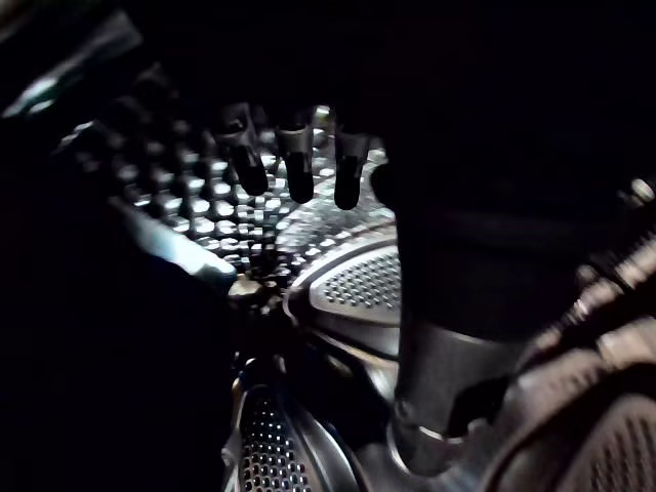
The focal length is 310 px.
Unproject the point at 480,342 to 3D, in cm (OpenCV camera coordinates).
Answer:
(4.0, 2.4, 8.6)

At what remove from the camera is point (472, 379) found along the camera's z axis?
97 mm

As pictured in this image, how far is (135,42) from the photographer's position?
13.9cm

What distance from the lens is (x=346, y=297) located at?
0.489m

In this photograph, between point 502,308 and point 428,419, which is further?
point 428,419

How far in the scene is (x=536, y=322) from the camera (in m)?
0.079

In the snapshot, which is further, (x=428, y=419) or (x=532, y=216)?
(x=428, y=419)

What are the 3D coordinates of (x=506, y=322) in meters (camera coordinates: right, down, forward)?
(0.043, 0.017, 0.079)

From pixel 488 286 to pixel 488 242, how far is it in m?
0.014

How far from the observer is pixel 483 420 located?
12.0cm

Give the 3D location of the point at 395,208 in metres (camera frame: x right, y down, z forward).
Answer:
(0.014, -0.011, 0.076)

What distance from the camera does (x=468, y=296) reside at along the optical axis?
7.7 cm

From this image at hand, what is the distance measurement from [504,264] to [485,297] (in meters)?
0.011

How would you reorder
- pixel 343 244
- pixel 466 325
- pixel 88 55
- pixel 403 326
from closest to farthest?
pixel 466 325 → pixel 403 326 → pixel 88 55 → pixel 343 244

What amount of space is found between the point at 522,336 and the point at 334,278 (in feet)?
1.381

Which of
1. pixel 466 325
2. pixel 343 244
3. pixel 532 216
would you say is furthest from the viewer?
pixel 343 244

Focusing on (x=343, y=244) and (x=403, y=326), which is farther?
(x=343, y=244)

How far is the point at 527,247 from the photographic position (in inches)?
2.50

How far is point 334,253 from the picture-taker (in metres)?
0.487

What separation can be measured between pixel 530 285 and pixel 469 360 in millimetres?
32

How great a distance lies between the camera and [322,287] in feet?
1.639

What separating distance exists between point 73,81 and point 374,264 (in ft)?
1.337
